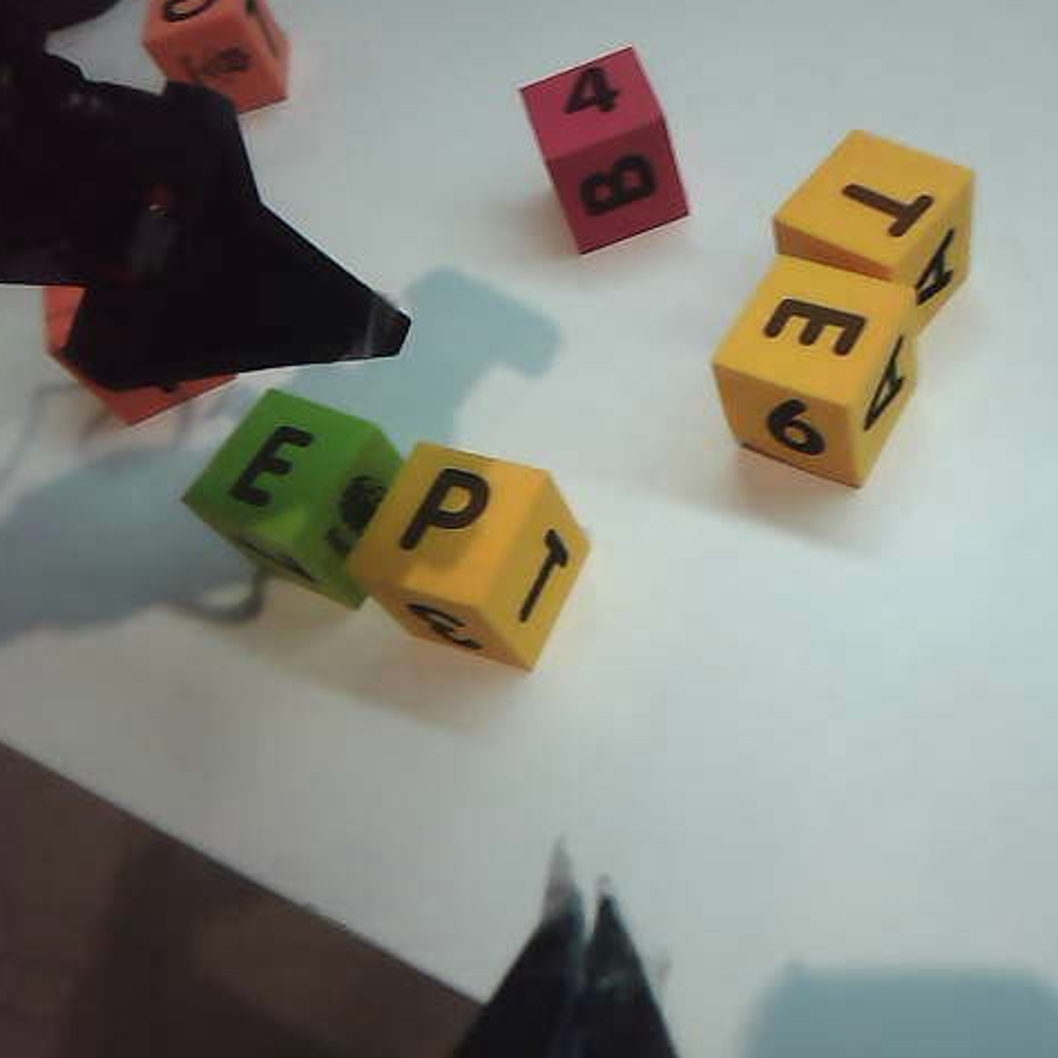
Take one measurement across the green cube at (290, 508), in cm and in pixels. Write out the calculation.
Real span ≈ 6.0 cm
Edges: (266, 565), (334, 409)
Span in pixels = √((334 − 266)² + (565 − 409)²) = 170 px
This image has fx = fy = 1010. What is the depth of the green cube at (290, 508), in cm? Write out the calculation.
Depth = focal length × real span ÷ span in pixels = 1010 × 6.0 ÷ 170 = 35.6 cm
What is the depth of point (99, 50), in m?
0.61
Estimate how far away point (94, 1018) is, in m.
1.06
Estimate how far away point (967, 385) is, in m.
0.36
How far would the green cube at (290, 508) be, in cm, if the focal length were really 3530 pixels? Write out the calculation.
Depth = focal length × real span ÷ span in pixels = 3530 × 6.0 ÷ 170 = 124.6 cm
